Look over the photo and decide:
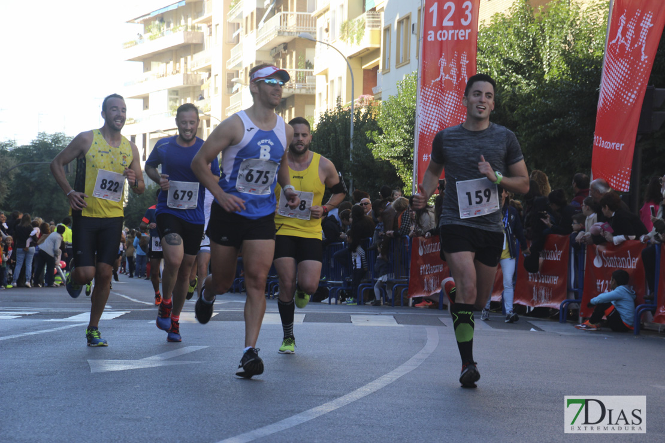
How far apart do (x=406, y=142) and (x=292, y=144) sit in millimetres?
28087

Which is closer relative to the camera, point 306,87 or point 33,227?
point 33,227

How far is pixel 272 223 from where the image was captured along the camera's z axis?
7.09 meters

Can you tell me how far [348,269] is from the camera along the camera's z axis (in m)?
20.0

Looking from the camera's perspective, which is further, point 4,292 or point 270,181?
point 4,292

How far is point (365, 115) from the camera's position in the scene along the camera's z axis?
47625 mm

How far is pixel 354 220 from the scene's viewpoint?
1894 cm

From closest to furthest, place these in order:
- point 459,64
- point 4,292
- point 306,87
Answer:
point 459,64, point 4,292, point 306,87

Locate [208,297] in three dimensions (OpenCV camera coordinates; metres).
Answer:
(-0.98, 0.60, 8.25)

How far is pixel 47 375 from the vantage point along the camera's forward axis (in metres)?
6.60

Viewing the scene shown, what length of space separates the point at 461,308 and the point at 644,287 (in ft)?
19.0

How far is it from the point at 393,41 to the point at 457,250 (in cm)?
4005

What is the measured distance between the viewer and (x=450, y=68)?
19172 millimetres

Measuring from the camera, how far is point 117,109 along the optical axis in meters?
9.14

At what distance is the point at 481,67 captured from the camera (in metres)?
31.4

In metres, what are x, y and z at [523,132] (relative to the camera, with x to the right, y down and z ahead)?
(4.76, -2.23, 25.98)

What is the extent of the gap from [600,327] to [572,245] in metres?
1.48

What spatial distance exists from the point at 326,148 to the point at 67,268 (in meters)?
13.9

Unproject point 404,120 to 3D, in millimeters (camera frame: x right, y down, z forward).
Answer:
(2515, -3567, 36688)

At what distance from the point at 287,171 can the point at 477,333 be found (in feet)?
15.0

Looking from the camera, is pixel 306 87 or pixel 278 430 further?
pixel 306 87

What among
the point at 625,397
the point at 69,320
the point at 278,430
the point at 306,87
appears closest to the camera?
the point at 278,430

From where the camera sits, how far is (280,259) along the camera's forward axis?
8.48 meters
